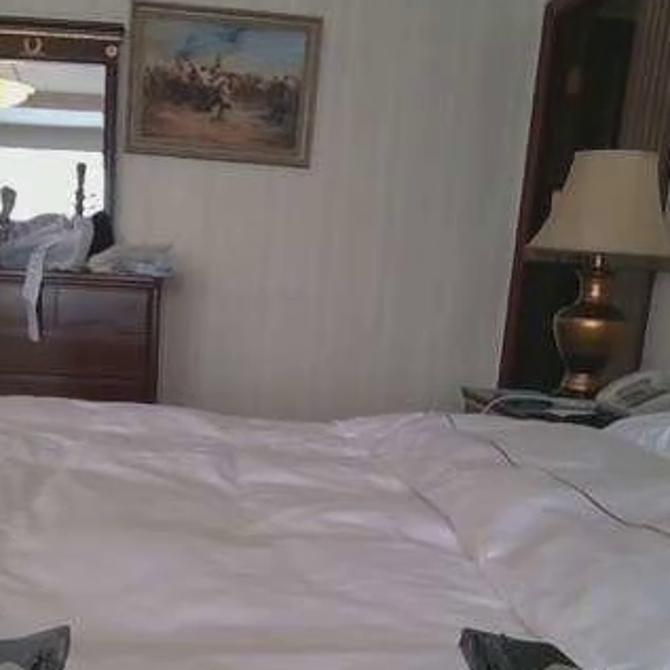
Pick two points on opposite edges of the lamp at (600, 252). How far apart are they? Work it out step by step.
Physical size ≈ 57.3 cm
Endpoints: (583, 153), (616, 344)
Size in the image = sqrt((616 - 583)^2 + (344 - 153)^2) = 194 px
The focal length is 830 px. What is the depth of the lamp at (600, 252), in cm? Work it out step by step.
Distance from the camera = focal length * physical size / size in the image = 830 * 57.3 / 194 = 245.1 cm
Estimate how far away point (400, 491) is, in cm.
128.7
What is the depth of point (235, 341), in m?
3.815
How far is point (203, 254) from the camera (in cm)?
372.5
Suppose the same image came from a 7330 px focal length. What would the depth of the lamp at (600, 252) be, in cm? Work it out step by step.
Distance from the camera = focal length * physical size / size in the image = 7330 * 57.3 / 194 = 2165.0 cm
